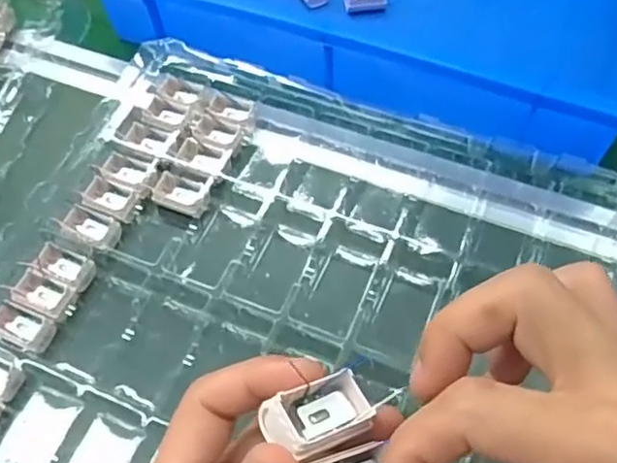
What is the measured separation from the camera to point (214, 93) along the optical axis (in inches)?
18.95

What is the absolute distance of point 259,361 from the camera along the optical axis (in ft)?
0.72

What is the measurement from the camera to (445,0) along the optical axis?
586 millimetres

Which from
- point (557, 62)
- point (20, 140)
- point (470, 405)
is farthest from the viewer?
point (557, 62)

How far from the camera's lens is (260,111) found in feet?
1.58

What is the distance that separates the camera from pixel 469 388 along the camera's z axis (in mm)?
178

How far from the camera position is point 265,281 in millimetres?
415

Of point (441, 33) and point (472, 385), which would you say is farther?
point (441, 33)

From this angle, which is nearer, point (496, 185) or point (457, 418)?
point (457, 418)

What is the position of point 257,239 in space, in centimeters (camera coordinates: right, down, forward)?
(-3.4, 0.6, 42.9)

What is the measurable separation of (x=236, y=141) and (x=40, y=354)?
19.2 cm

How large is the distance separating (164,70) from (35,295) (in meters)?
0.20

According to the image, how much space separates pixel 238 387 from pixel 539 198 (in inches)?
11.54

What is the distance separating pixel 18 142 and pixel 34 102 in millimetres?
38

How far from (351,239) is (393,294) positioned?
0.151 feet

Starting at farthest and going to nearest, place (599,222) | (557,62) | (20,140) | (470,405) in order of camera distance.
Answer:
(557,62), (20,140), (599,222), (470,405)

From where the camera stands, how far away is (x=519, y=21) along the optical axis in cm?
57.1

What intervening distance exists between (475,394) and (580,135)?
0.977ft

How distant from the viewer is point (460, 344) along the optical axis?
0.628 ft

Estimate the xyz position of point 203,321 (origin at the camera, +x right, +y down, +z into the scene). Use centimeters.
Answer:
(-6.6, 5.7, 39.7)

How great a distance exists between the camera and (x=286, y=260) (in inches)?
16.70

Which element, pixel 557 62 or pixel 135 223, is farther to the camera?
pixel 557 62

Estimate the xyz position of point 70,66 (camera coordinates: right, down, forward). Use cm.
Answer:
(-19.3, -13.3, 52.2)
